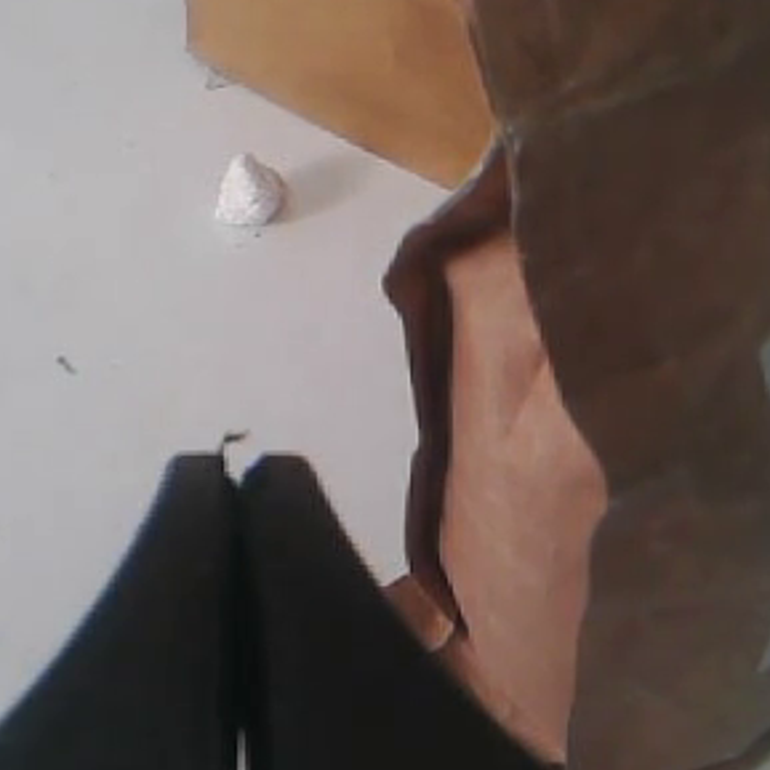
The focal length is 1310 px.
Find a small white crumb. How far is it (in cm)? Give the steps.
Position in the image: (251, 193)
Edges: (219, 187), (285, 198)
Size in pixels = sqrt((285 - 219)**2 + (198 - 187)**2) = 67 px
Real size ~ 1.8 cm
Distance = focal length * real size / size in pixels = 1310 * 1.8 / 67 = 35.2 cm
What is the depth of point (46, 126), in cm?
40.5
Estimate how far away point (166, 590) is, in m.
0.090
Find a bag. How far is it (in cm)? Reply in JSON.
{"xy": [742, 310], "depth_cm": 16.1}
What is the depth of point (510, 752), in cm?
7.2
